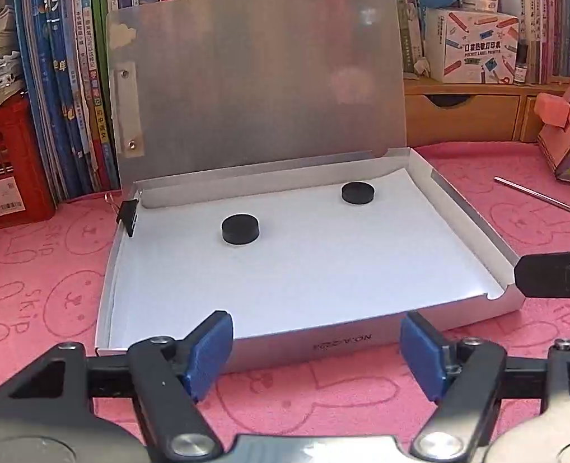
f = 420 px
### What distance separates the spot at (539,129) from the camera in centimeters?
Around 50.8 centimeters.

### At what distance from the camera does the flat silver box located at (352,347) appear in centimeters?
Around 25.4 centimeters.

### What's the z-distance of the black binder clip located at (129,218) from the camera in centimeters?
It's roughly 35.2 centimeters from the lens.

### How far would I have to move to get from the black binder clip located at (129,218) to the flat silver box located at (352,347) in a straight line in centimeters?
I'd say 22.0 centimeters.

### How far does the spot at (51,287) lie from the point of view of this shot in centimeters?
Depth: 32.4 centimeters.

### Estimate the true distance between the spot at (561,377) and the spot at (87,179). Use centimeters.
Around 47.0 centimeters, point to point.

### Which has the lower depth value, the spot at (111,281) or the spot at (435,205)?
I'd say the spot at (111,281).

